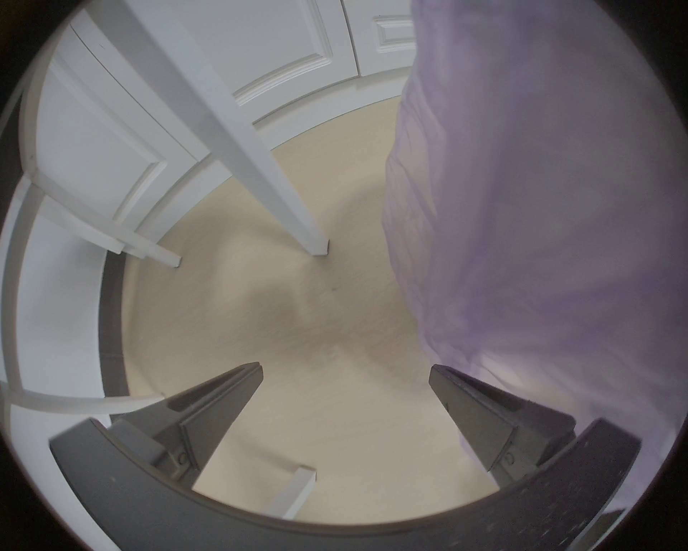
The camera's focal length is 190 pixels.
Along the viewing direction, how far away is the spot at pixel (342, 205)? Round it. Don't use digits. twenty-eight centimetres
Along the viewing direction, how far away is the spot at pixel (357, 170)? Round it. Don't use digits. thirty centimetres
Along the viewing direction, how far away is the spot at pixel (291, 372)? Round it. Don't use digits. twenty-three centimetres
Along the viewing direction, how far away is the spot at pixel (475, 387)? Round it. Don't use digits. six centimetres
